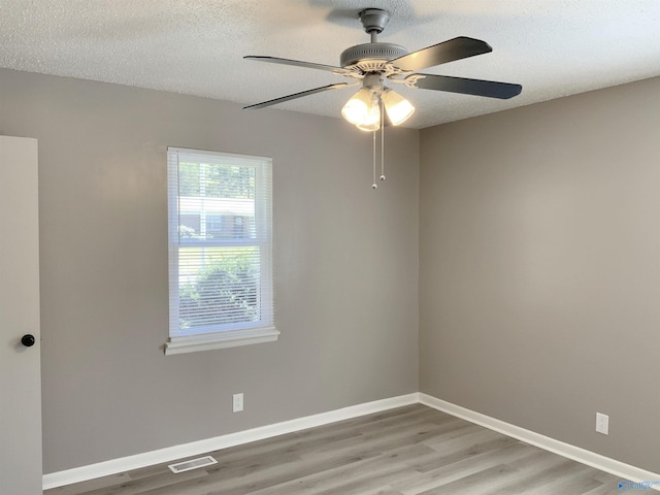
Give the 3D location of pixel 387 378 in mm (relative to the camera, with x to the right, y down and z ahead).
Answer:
(499, 1146, 4629)

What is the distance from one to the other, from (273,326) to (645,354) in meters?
2.45

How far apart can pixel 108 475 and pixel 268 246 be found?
1816 millimetres

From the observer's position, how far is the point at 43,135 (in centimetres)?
311

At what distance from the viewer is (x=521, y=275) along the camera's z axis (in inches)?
155

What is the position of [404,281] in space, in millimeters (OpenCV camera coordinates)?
(666, 298, 4727)

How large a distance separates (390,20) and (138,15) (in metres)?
1.08

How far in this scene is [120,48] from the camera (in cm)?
268

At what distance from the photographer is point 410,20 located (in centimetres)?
232

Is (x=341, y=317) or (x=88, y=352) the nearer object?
(x=88, y=352)

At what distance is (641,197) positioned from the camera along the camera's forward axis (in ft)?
10.6

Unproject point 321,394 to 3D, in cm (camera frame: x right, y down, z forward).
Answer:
(-7, 118, 425)

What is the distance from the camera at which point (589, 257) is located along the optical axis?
350 cm

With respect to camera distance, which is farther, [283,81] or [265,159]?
[265,159]

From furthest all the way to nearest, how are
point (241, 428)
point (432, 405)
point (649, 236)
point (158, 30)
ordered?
point (432, 405) → point (241, 428) → point (649, 236) → point (158, 30)

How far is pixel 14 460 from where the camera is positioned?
9.37 feet

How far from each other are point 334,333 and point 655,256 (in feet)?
7.60

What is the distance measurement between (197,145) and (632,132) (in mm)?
2789

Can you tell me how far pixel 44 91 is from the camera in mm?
3109

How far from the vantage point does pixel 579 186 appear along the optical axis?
3.55 metres

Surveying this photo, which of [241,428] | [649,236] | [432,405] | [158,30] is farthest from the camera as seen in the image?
[432,405]

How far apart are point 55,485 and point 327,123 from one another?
3096 mm

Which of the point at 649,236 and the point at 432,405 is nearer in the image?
the point at 649,236
